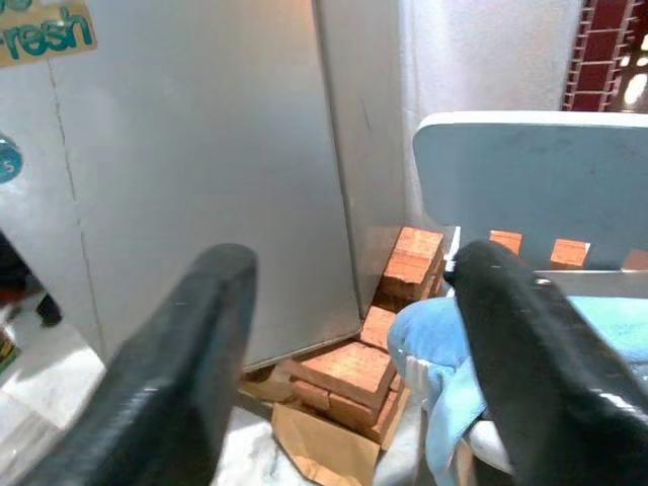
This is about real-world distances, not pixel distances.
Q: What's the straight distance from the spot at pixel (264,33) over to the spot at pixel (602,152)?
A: Roughly 40.1 cm
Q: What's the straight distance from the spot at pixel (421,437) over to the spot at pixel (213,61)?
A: Roughly 75.5 cm
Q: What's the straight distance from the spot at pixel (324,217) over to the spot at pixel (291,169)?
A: Roughly 9.7 cm
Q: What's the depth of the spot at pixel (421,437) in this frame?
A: Roughly 80.4 cm
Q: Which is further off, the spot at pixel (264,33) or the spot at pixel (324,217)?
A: The spot at pixel (324,217)
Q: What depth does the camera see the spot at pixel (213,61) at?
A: Roughly 43.9 cm
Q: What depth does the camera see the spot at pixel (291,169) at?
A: Roughly 53.5 cm
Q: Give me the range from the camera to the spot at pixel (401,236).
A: Roughly 100.4 cm
